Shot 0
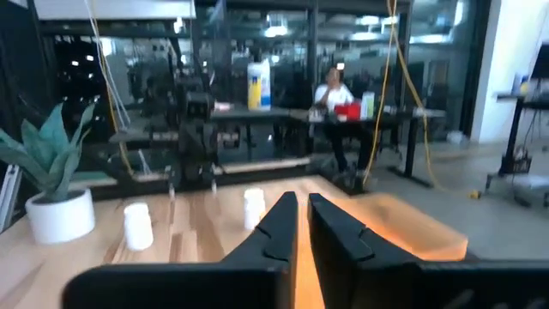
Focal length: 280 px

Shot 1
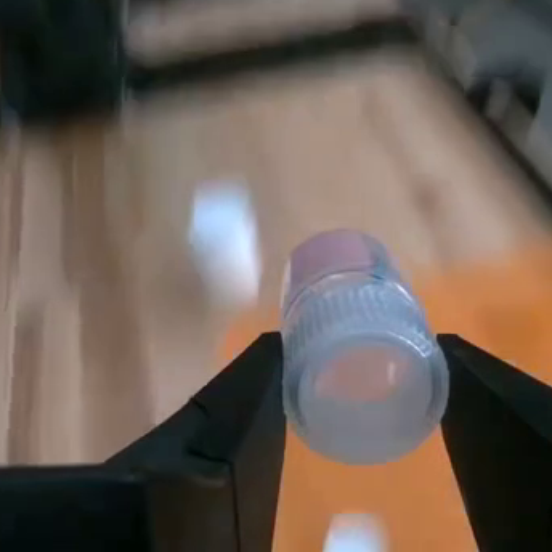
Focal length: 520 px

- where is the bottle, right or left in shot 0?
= left
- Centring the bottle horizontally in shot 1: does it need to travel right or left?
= left
